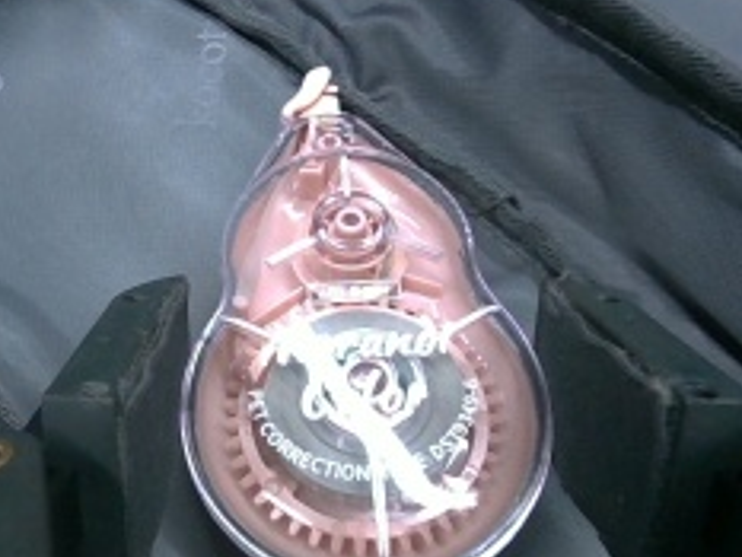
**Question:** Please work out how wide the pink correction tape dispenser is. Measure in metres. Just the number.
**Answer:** 0.053

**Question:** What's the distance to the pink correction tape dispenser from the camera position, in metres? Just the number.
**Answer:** 0.084

